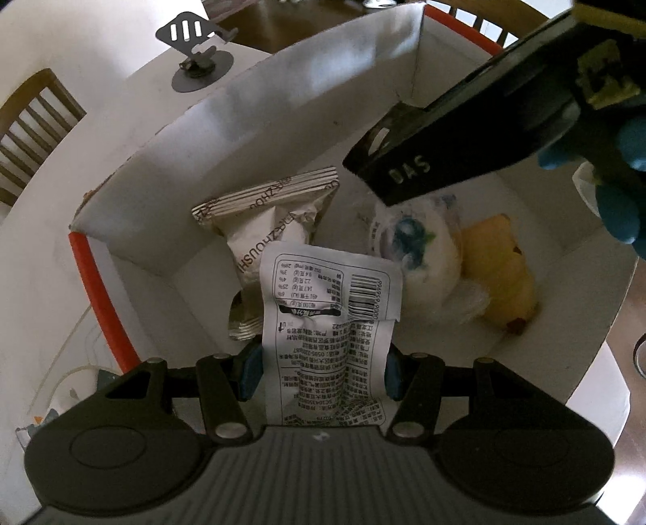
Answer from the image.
Question: How far is point (384, 32) from where the picture was taken?
Answer: 15.7 centimetres

Question: How much distance separates the camera from point (447, 48)?
Answer: 16.9 centimetres

Question: the camera and point (202, 317) more than 10 centimetres apart?
Answer: yes

